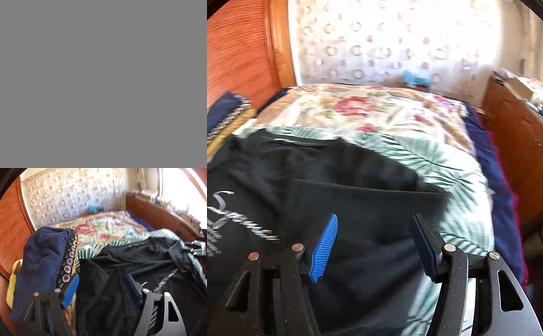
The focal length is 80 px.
Q1. How far apart, point to point, are point <86, 241> and the black T-shirt at <148, 263>? Give it in metres. Format: JSON
A1. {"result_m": 0.561}

Q2. Is point <121, 260> nearer to the camera than point <66, 237>, or the other way round? Format: JSON
A2. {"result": "point <66, 237>"}

Q3. What depth would a depth sensor at the camera report for the black T-shirt at <148, 263>? Give it in metres. Format: JSON
A3. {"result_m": 0.193}

Q4. Need to know how much deeper point <109, 274> is than point <109, 301>. Give it in metres. Format: JSON
A4. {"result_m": 0.045}

